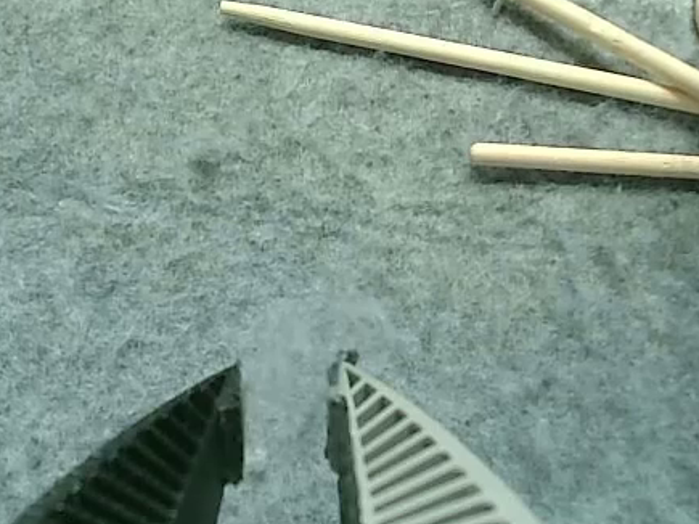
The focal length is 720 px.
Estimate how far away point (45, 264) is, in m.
0.191
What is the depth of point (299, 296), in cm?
18.1
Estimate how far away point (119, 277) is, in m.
0.188
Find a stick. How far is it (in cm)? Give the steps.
Location: (592, 81)
Endpoints: (221, 8), (696, 101)
Size in pixels = sqrt((696 - 221)^2 + (101 - 8)^2) = 484 px
Actual size ≈ 12.4 cm
Depth = focal length * actual size / size in pixels = 720 * 12.4 / 484 = 18.4 cm
